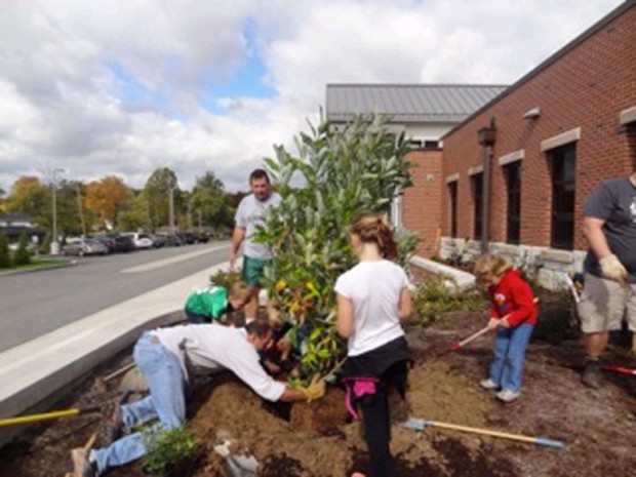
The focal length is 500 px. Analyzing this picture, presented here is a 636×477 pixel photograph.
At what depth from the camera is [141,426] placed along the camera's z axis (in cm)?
336

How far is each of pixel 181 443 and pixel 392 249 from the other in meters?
1.65

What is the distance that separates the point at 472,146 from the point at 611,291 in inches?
438

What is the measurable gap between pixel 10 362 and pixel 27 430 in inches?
62.6

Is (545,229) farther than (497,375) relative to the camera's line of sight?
Yes

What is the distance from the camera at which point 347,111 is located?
22234mm

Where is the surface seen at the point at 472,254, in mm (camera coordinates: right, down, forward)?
(4280, 455, 13820)

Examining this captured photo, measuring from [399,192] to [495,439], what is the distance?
6.68 feet

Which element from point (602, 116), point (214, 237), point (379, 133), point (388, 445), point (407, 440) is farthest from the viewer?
point (214, 237)

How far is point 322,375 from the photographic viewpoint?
3682mm

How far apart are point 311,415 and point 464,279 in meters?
6.44

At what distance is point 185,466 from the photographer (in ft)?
9.49

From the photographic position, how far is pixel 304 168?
3.78m

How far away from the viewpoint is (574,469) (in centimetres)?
294

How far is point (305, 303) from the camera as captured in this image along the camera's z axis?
3.52m

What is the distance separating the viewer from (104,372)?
195 inches

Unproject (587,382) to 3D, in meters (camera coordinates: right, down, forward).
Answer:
(2.25, 1.20, 4.16)

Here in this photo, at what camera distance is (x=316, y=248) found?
11.8ft

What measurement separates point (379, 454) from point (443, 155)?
629 inches

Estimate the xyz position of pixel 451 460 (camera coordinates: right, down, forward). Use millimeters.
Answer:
(810, 1341, 3018)

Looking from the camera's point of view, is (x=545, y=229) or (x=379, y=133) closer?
(x=379, y=133)

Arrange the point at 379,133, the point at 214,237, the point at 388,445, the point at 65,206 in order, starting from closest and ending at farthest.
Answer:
the point at 388,445
the point at 379,133
the point at 65,206
the point at 214,237

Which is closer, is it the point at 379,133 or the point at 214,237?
the point at 379,133
